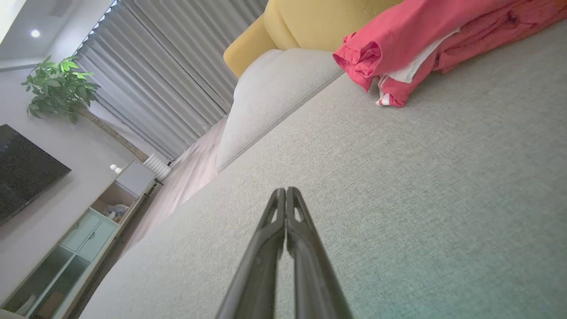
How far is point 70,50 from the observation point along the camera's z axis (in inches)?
114.05

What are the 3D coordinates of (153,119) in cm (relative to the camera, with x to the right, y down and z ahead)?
(-215.4, -94.2, 355.9)

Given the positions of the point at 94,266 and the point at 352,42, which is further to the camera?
the point at 94,266

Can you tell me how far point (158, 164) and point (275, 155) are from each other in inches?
134.09

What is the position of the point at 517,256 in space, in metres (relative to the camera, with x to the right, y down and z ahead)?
(0.122, 0.041, 0.107)

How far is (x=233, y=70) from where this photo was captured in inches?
103.45

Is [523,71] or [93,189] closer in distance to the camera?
[523,71]

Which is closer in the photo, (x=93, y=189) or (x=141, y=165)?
(x=93, y=189)

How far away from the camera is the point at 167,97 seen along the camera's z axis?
3.419 meters

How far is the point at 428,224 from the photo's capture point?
0.463 feet

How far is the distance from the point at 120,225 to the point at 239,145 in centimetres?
216.9

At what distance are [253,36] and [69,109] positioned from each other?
2451mm

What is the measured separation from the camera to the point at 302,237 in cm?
7.3

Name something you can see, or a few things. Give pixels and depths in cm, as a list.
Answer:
- plant [59,86]: 240.0 cm
- TV cabinet [84,234]: 181.8 cm
- garment [411,40]: 18.9 cm

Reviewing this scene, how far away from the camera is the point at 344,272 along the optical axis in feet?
0.507

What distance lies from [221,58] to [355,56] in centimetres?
352.7

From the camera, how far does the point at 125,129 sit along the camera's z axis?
345.6 cm

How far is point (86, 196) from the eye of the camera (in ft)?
7.667
